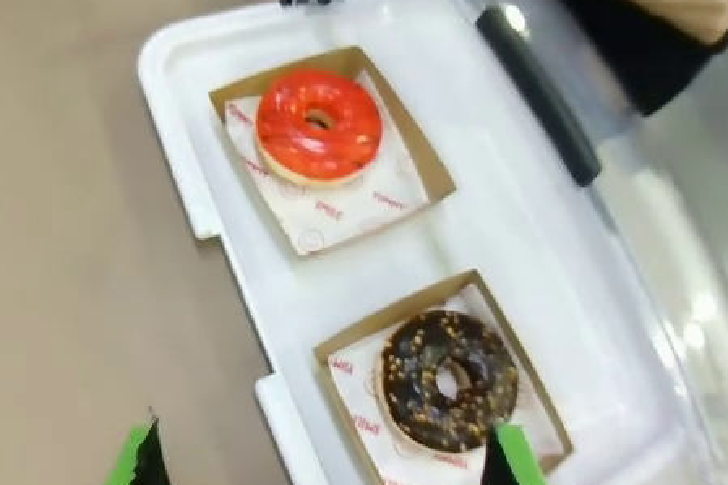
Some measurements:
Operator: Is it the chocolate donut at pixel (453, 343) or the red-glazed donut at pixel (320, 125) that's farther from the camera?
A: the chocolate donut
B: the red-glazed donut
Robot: B
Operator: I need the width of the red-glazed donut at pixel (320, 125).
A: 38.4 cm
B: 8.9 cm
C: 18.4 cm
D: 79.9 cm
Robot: B
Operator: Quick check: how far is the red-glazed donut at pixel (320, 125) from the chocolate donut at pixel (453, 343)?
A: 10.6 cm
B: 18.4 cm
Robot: B
